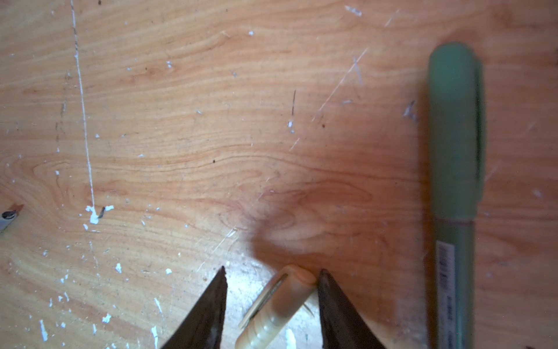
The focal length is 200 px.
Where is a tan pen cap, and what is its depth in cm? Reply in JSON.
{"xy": [277, 305], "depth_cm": 9.5}
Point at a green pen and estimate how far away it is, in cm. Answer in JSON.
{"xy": [453, 287], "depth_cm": 7.1}
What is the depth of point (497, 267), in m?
0.075
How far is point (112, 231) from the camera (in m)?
0.150
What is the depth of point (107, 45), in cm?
14.4
